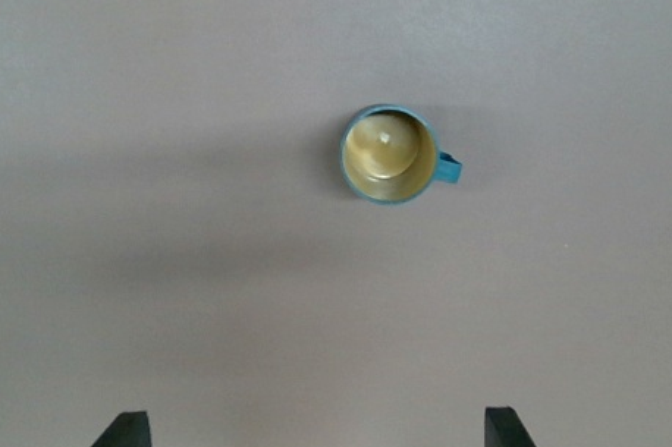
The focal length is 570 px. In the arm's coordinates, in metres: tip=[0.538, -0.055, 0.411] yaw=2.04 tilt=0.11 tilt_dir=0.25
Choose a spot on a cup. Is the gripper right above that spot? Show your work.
Cup: pixel (392, 159)
Spot straight below the gripper: (350, 184)
Gap right in the picture ~ 0.041 m
Gap up in the picture ~ 0.022 m
Picture right, in the arm's axes = (cos(yaw), sin(yaw)) = (cos(2.04), sin(2.04)) = (-0.452, 0.892)
Picture up, in the arm's axes = (-sin(yaw), cos(yaw)) = (-0.892, -0.452)
Move = gap right * picture right + gap up * picture up = 0.041 * (-0.452, 0.892) + 0.022 * (-0.892, -0.452) = (-0.038, 0.027) m
New position = tip + move = (0.538, -0.055) + (-0.038, 0.027) = (0.500, -0.028) m
Distance to move = sqrt((-0.038)**2 + 0.027**2) = 0.047 m
Lined up (within 0.02 m)? 0.047 >= 0.02, so no
